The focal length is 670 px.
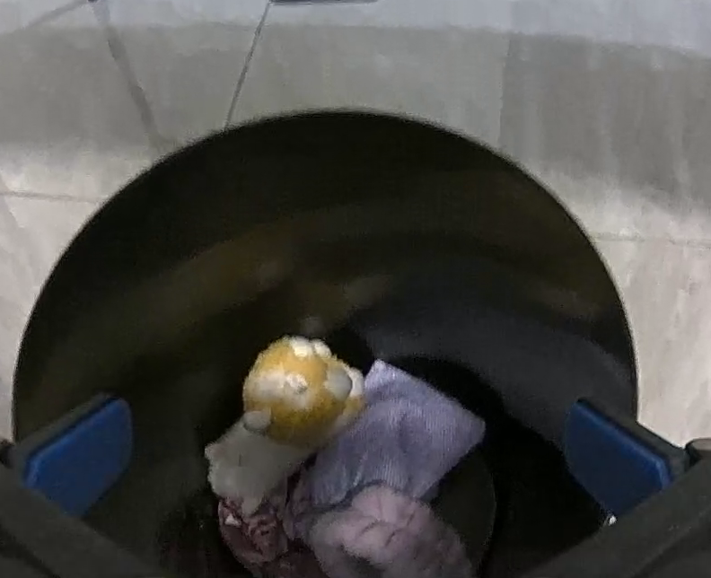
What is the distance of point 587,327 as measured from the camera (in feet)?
0.810

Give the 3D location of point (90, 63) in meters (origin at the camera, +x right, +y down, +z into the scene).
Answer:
(-0.313, -0.262, 0.710)

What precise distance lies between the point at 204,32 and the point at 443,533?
60.4 cm

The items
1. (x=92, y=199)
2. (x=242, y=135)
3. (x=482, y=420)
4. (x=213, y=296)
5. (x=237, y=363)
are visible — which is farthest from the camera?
(x=92, y=199)

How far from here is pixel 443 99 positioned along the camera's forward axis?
639 mm

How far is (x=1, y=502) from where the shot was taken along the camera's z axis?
0.232 ft

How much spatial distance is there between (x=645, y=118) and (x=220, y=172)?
19.62 inches

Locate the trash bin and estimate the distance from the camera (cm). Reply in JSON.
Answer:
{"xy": [322, 226], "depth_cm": 33.0}

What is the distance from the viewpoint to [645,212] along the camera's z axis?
56.1 cm

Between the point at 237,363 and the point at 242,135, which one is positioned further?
the point at 237,363

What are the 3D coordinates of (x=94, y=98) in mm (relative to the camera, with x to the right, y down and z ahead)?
(-290, -208, 680)

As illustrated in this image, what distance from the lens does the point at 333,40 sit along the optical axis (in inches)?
27.26

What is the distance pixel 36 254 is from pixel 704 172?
647 millimetres

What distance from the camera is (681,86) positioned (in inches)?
24.90

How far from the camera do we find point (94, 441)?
110 mm

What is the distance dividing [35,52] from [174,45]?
0.198 meters

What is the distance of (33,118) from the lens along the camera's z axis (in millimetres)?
676

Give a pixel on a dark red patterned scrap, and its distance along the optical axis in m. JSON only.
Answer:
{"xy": [259, 531], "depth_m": 0.401}

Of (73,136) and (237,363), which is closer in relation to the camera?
(237,363)
